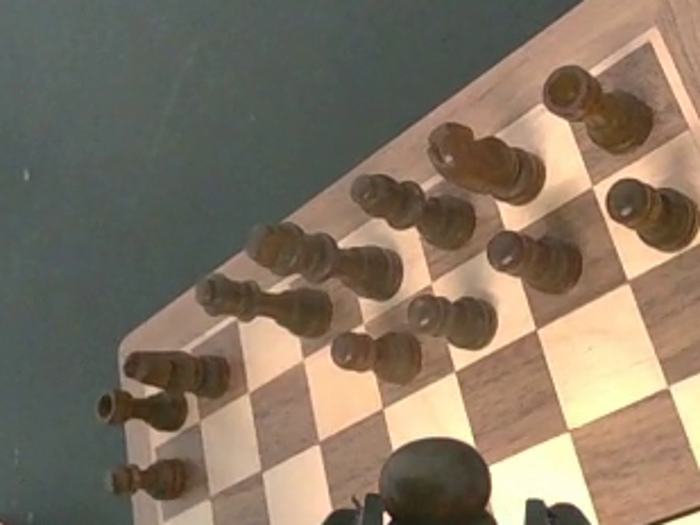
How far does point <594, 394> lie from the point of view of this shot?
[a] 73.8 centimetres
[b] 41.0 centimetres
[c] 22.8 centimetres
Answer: [c]
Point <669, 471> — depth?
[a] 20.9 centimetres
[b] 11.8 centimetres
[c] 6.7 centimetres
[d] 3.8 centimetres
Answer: [a]
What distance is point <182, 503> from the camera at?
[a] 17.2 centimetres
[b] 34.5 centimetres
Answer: [b]
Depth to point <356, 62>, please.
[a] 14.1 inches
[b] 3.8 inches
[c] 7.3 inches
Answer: [a]
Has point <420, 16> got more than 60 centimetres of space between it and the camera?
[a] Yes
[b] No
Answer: [b]
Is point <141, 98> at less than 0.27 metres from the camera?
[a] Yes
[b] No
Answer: [b]
